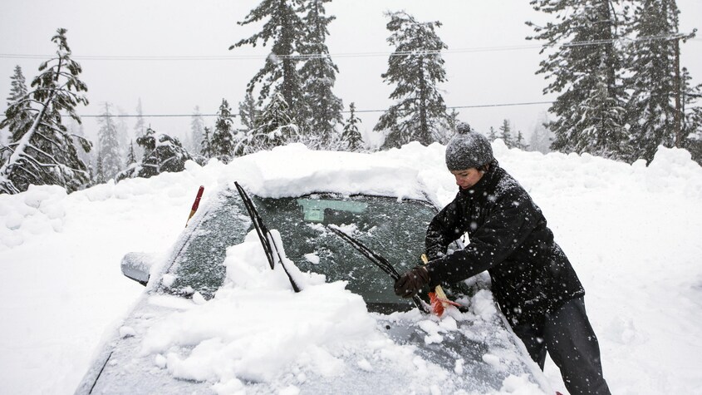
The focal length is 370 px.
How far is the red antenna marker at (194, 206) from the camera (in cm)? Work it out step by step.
Edge pixels: (202, 185), (187, 224)
Actual span across the line of sight: about 31.0 cm
Span in pixels = sqrt((202 - 187)^2 + (224 - 185)^2) = 42 px
Distance = focal length * actual span / span in pixels = 370 * 31.0 / 42 = 273.1 cm
